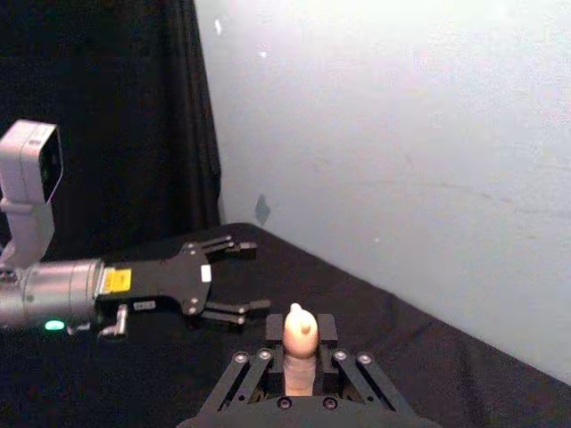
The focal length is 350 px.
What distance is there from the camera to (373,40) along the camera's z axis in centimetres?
45.9

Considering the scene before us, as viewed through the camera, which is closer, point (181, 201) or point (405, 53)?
point (405, 53)

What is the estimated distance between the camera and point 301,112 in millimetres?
615

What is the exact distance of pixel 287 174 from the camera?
2.260 ft

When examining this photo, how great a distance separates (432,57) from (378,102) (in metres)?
0.090

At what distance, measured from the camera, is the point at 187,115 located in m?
0.880

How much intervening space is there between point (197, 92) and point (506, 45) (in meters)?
0.705

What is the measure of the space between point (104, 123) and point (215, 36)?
1.093 ft

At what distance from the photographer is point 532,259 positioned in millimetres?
362

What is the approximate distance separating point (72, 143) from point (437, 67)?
780 mm

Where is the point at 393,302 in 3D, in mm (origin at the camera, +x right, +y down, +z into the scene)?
(156, 126, 500)

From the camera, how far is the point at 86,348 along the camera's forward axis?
0.443 m

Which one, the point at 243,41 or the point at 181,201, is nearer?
the point at 243,41

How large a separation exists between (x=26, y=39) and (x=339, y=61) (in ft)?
2.172

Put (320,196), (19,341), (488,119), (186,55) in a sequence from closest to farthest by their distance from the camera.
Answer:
(488,119) < (19,341) < (320,196) < (186,55)

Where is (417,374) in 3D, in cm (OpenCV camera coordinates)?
(14.4, 17.2, 37.5)

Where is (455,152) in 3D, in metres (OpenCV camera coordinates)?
(0.198, -0.071, 0.403)

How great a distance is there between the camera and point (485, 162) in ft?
1.241

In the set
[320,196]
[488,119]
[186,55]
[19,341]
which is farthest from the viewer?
[186,55]

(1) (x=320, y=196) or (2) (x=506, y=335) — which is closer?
(2) (x=506, y=335)

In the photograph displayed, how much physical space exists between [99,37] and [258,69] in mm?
395

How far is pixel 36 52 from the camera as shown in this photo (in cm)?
73.3

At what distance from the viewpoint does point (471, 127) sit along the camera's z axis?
1.250ft
